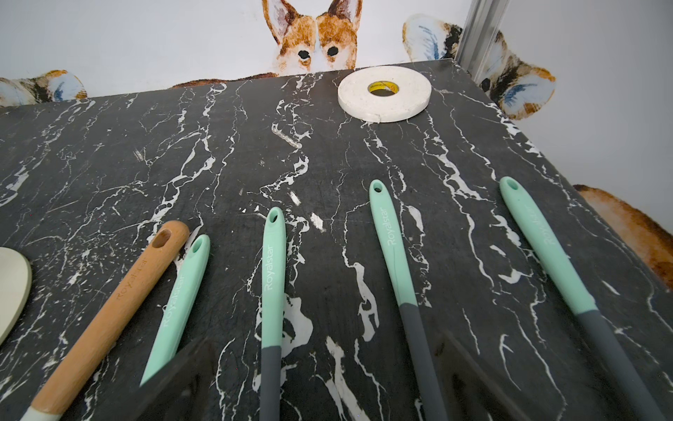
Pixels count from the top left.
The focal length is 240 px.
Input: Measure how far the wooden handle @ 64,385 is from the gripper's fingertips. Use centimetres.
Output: 16.2 cm
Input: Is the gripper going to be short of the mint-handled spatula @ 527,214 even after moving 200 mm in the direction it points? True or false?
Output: false
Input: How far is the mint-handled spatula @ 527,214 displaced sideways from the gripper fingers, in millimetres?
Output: 156 mm to the right
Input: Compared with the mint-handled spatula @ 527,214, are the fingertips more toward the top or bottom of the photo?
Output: bottom
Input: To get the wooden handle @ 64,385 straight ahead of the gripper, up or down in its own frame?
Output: down
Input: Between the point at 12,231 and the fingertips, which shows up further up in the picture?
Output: the point at 12,231
